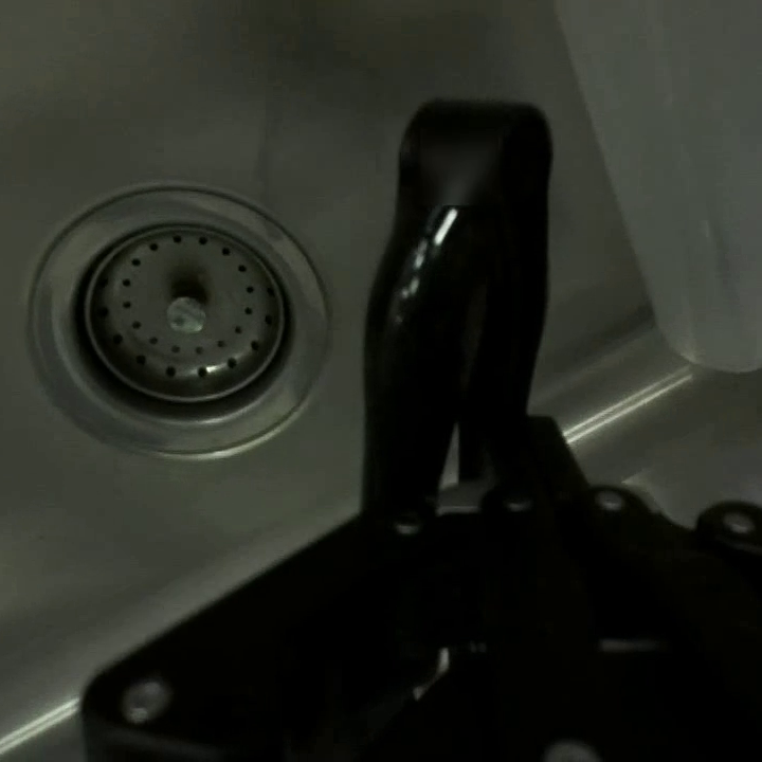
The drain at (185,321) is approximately 78 millimetres in width.
